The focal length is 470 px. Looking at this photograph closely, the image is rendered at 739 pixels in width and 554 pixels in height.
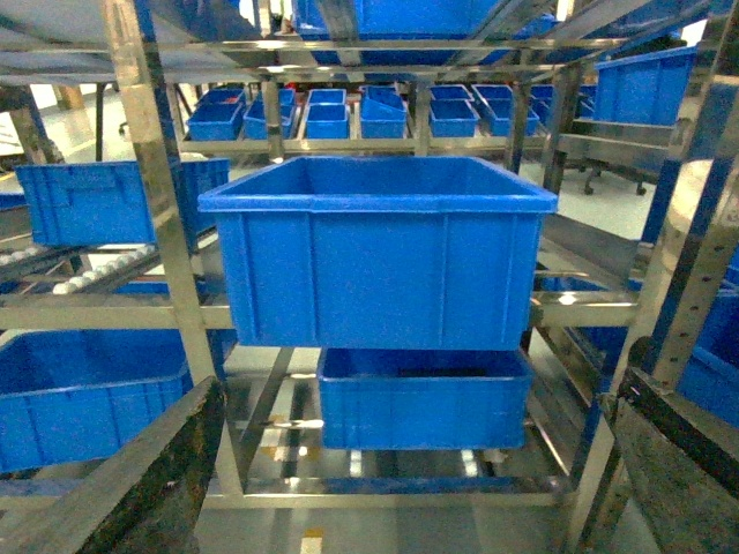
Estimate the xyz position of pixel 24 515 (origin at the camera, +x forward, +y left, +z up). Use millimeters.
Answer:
(1096, 843, -538)

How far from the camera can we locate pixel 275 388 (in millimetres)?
1194

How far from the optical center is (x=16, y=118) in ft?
3.795

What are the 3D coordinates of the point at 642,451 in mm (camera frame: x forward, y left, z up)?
(94, -53, -33)

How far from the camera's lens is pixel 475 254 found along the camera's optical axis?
46.4 centimetres

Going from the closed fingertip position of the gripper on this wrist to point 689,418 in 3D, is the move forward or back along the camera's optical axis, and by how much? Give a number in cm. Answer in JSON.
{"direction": "back", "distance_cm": 2.0}

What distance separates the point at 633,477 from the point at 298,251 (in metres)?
0.403

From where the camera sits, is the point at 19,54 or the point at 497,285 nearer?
the point at 497,285

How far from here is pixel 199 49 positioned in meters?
0.738

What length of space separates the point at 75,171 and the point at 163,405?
494 mm

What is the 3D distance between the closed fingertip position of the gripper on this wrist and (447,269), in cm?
37.9

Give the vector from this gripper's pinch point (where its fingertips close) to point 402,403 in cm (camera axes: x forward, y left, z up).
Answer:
(82.2, -3.3, -20.5)

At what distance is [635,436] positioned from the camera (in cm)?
9.7

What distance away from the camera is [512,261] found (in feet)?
1.524

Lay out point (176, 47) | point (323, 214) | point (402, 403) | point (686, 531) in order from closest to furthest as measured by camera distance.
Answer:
1. point (686, 531)
2. point (323, 214)
3. point (176, 47)
4. point (402, 403)

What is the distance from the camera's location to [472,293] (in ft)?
1.581

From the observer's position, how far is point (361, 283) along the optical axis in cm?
48.1

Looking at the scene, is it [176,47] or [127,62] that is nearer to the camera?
[127,62]

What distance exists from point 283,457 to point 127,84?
1.002m

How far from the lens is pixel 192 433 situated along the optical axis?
0.272 ft

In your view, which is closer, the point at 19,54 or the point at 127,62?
the point at 127,62

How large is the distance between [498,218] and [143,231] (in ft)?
2.575

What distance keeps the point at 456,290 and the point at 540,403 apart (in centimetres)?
72.9

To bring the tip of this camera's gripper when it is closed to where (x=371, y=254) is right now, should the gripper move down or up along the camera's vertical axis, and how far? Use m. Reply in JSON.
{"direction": "up", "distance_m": 0.057}

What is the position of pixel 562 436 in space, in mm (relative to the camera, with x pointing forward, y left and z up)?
(1004, -392, -321)

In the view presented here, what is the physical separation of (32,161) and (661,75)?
60.48 inches

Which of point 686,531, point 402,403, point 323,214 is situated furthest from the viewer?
point 402,403
